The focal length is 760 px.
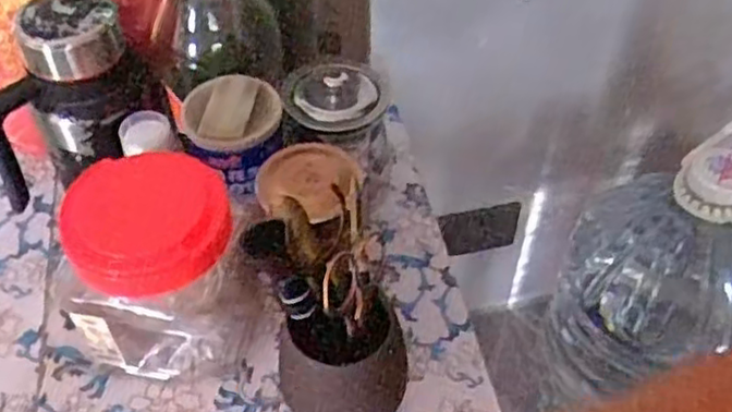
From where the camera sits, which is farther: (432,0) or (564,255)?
(564,255)

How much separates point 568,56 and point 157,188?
0.57 meters

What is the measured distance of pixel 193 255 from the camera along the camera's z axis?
416mm

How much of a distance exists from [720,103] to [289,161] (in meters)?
0.69

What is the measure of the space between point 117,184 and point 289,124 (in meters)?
0.13

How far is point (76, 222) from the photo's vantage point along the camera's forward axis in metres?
0.42

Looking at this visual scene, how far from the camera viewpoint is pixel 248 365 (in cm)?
51.6

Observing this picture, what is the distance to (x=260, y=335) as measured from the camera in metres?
0.53

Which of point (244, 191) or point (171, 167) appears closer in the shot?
point (171, 167)

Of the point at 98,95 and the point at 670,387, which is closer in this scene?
the point at 670,387

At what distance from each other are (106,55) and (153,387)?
0.22m

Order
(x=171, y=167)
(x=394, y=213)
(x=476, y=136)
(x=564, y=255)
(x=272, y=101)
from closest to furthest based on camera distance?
(x=171, y=167)
(x=272, y=101)
(x=394, y=213)
(x=476, y=136)
(x=564, y=255)

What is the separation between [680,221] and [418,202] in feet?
1.17

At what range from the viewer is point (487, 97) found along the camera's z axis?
898 mm

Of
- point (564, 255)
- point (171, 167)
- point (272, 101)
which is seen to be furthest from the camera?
point (564, 255)

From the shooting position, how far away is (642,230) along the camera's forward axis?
0.83m

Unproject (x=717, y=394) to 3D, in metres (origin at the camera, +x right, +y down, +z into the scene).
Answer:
(0.156, 0.083, 0.337)

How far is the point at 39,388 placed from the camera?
507mm

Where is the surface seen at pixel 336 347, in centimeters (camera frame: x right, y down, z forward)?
(-1.7, 8.1, 43.5)

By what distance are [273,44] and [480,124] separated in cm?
42.7

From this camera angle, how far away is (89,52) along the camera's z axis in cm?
50.5

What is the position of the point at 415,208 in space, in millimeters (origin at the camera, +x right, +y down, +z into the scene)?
(40, 2, 611)

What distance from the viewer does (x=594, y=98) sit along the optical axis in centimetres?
91.8
